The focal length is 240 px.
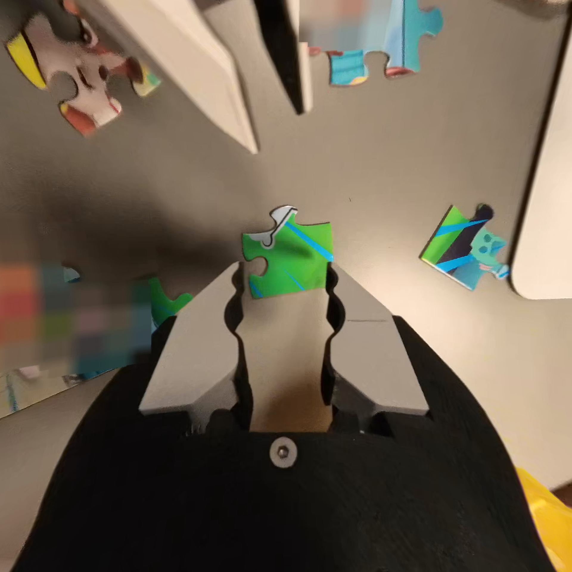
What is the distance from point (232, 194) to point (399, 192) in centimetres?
11.1

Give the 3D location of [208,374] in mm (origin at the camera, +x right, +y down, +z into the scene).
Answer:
(-23, 26, 71)

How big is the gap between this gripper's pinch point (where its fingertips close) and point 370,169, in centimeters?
8.4

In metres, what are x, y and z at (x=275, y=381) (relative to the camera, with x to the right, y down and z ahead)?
(-0.008, 0.073, 0.185)

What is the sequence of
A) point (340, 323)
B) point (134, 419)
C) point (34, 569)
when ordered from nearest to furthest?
1. point (34, 569)
2. point (134, 419)
3. point (340, 323)

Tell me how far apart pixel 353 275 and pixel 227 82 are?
0.434 feet

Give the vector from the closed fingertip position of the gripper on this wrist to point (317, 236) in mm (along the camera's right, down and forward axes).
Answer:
(22, -20, 9)

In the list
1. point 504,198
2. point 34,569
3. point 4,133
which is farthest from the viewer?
point 504,198

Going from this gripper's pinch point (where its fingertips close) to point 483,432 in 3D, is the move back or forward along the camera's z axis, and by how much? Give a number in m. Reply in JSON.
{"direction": "back", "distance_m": 0.096}

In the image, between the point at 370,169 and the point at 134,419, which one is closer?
the point at 134,419

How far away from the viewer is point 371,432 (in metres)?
0.07

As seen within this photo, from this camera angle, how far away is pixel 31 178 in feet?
0.43

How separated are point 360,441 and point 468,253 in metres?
0.19

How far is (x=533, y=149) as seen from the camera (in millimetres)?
169

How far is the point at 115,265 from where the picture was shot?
148 millimetres

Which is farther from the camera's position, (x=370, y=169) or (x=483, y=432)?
(x=370, y=169)

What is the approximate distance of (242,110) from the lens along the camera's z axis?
7.9cm

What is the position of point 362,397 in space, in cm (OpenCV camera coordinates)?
(2.1, 3.0, 6.5)

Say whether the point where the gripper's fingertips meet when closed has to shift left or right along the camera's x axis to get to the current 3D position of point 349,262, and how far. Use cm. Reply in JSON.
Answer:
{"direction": "right", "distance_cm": 4.6}

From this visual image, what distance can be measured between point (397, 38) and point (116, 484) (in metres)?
0.23

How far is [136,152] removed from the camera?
13.5cm

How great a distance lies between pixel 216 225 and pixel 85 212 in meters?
0.07

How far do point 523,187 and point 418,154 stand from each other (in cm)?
8.9

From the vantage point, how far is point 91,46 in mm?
120

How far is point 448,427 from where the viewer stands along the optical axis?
0.190 ft

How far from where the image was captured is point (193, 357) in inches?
2.99

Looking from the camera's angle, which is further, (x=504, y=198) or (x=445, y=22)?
(x=504, y=198)
